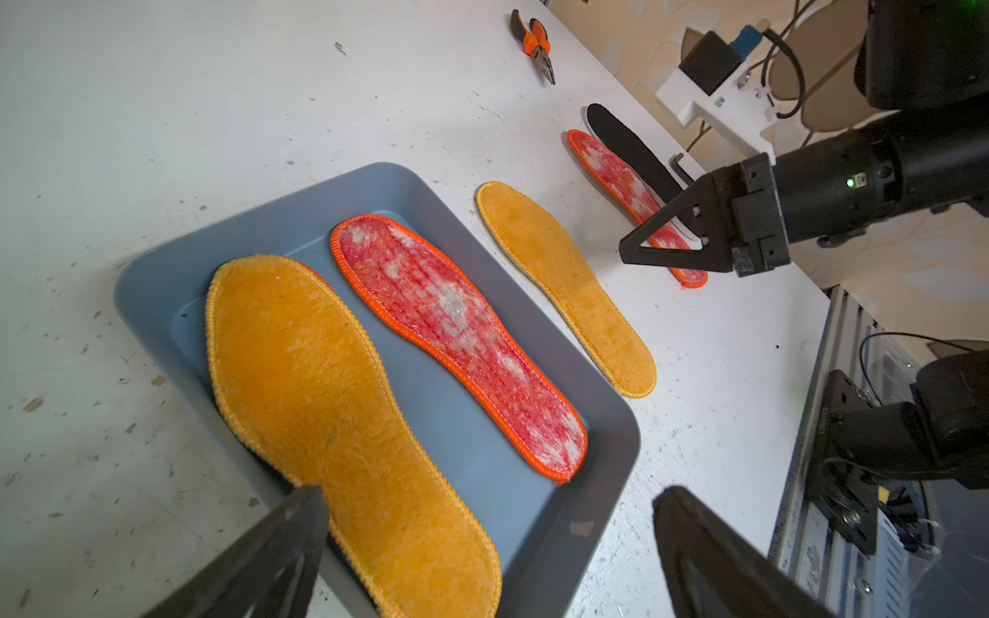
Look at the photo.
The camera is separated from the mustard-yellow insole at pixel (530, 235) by 34 centimeters.
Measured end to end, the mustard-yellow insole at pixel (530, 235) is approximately 24 centimeters.
